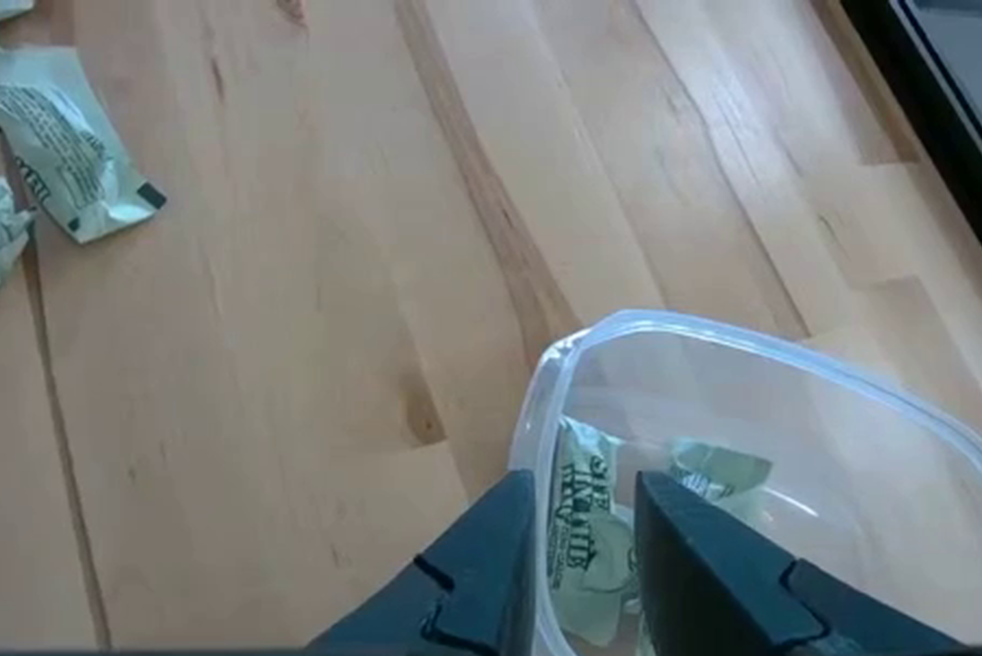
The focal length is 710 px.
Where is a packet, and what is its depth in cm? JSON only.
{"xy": [90, 188], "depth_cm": 17.3}
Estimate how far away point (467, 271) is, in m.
0.21
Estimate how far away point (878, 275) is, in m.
0.28
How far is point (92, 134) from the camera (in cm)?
18.0
